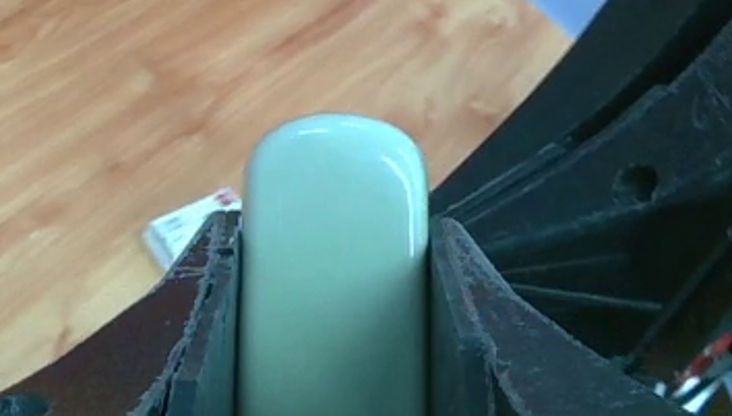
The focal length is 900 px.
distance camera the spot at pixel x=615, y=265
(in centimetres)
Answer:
20.2 centimetres
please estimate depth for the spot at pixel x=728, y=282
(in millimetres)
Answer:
196 millimetres
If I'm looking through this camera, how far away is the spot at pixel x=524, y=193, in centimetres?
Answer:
19.3 centimetres
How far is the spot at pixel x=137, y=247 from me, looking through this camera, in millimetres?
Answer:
497 millimetres
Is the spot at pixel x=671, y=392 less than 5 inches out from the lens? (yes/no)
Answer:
no
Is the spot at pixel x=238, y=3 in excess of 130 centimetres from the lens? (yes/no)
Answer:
no
